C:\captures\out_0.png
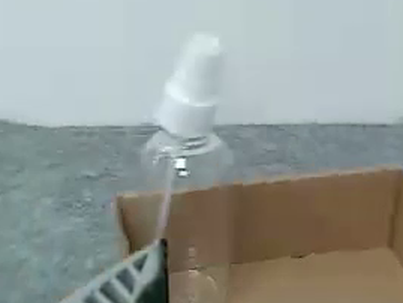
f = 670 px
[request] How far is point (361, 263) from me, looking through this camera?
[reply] about 14.7 inches
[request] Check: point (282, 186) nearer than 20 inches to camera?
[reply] yep
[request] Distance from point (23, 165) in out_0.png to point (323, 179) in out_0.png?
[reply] about 8.1 inches
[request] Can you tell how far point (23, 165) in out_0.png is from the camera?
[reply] about 17.9 inches
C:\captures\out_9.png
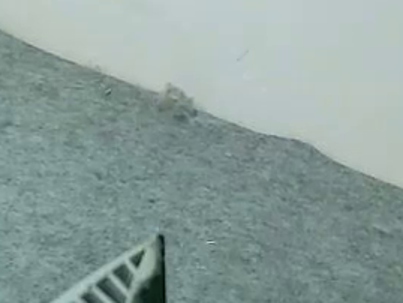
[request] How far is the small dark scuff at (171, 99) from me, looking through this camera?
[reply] about 19.8 inches
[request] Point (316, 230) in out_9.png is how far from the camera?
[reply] about 16.3 inches
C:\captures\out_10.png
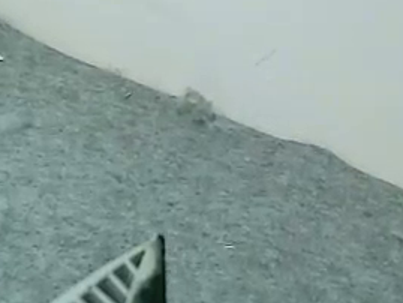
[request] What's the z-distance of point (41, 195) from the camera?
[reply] about 15.4 inches
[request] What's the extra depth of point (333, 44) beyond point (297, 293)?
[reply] about 4.2 inches
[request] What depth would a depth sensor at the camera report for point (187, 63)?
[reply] about 20.5 inches
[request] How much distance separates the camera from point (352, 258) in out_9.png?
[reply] about 15.6 inches
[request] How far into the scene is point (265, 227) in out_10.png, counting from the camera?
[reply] about 15.8 inches
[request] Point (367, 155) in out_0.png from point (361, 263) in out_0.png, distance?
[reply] about 4.8 inches
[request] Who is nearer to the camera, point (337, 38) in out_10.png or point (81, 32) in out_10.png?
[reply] point (337, 38) in out_10.png
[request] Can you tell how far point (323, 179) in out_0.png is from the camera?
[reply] about 14.0 inches
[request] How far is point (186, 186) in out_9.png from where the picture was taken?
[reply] about 16.8 inches
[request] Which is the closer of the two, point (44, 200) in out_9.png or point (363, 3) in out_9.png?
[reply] point (44, 200) in out_9.png
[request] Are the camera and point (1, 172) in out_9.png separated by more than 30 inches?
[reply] nope
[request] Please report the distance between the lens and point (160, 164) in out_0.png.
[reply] about 11.6 inches
